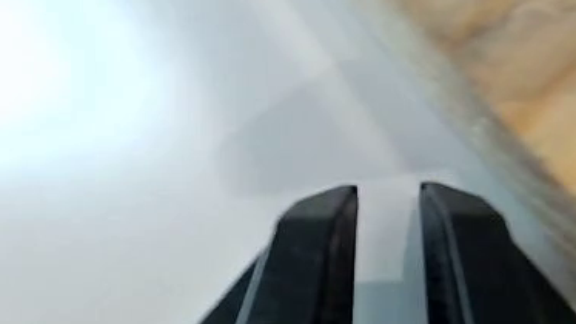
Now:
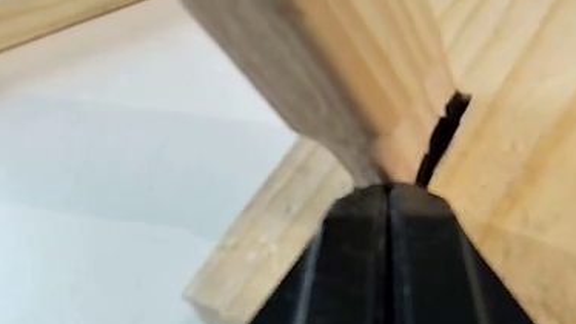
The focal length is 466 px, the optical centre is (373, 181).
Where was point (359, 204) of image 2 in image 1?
on the gripper
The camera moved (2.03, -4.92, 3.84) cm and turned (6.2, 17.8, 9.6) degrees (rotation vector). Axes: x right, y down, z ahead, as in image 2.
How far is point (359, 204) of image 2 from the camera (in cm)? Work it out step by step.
Match in image 1: it moves with the camera, so can't triangulate
Depth ≈ 8.6 cm
